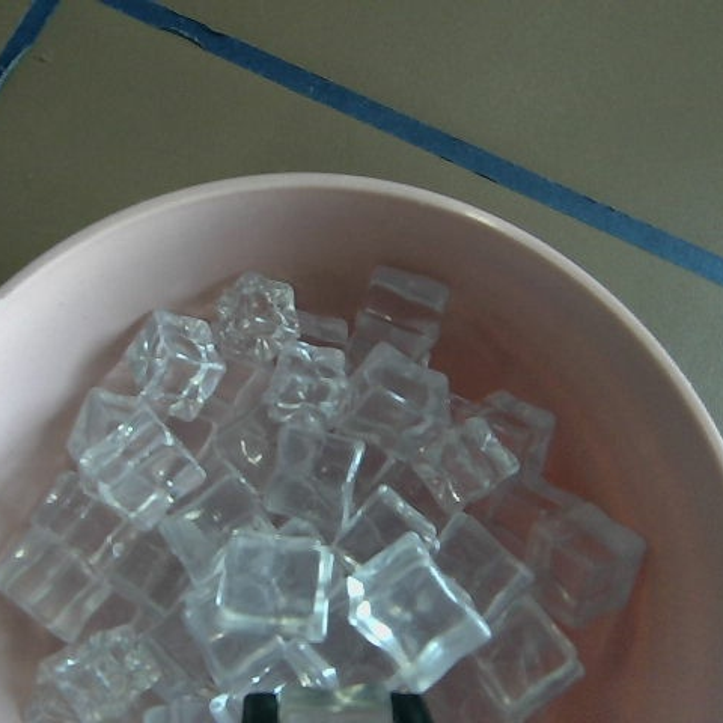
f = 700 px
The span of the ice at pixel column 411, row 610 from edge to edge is 0.034 meters.
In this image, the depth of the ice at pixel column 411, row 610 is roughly 0.180 meters.
